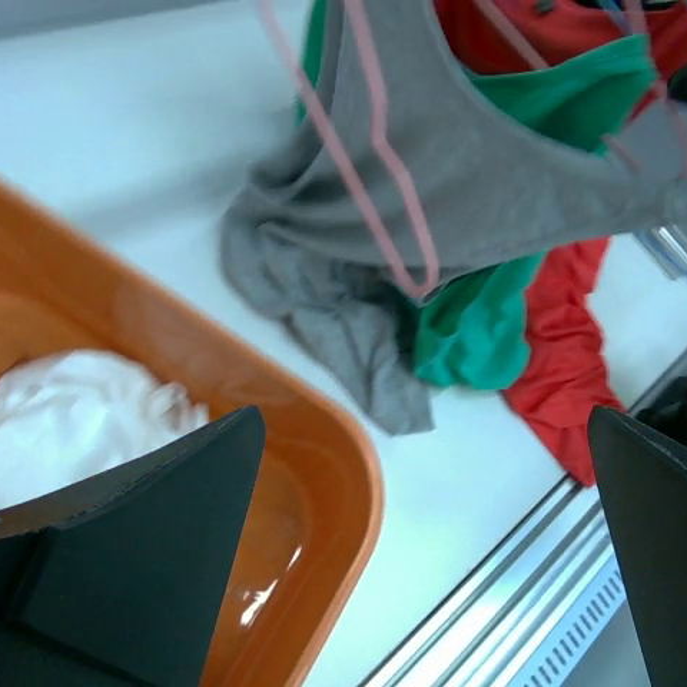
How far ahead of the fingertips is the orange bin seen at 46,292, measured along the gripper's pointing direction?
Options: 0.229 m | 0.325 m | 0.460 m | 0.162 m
0.229 m
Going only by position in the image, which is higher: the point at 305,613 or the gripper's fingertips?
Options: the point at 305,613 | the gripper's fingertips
the gripper's fingertips
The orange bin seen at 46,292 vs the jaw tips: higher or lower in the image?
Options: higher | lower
higher
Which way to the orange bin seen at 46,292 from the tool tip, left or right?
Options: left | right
left
